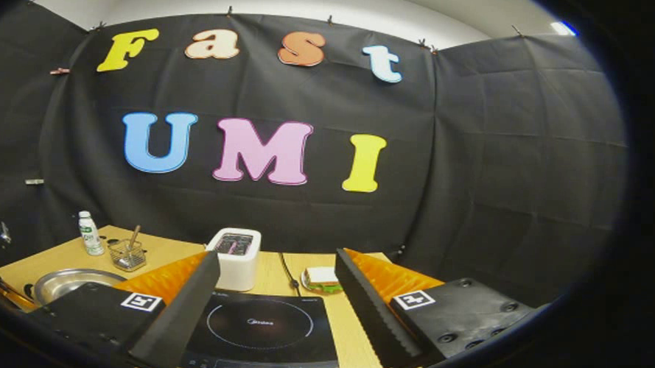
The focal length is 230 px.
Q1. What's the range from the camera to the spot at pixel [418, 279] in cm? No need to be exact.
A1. 10

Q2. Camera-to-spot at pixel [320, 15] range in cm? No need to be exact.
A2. 75

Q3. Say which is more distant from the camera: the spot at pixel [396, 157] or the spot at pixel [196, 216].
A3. spot at pixel [396, 157]

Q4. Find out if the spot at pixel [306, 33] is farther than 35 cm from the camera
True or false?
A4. True.

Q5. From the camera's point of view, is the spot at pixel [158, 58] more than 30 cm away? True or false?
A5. True.

